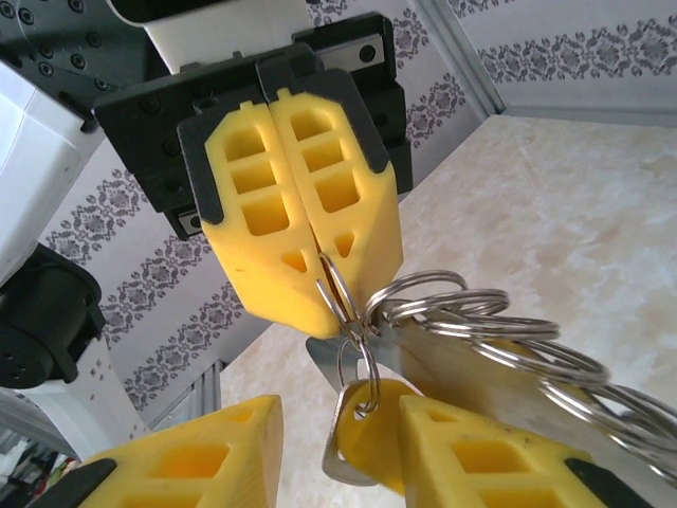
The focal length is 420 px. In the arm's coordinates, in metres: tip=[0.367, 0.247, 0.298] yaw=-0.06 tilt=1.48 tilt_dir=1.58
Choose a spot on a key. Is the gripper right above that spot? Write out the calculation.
Key: pixel (373, 429)
Going straight down, the gripper lands at: (341, 415)
Error right in the image ≈ 0.005 m
Error up in the image ≈ -0.004 m
Image right, in the arm's axes = (cos(yaw), sin(yaw)) = (cos(-0.06), sin(-0.06)) = (0.998, -0.060)
Image up, in the arm's axes = (-sin(yaw), cos(yaw)) = (0.060, 0.998)
Move = error right × image right + error up × image up = 0.005 × (0.998, -0.060) + (-0.004) × (0.060, 0.998) = (0.005, -0.004) m
Goal = tip + move = (0.367, 0.247) + (0.005, -0.004) = (0.372, 0.243) m
Distance to move = √(0.005² + (-0.004)²) = 0.006 m
Lined up (within 0.02 m)? 0.006 < 0.02, so yes
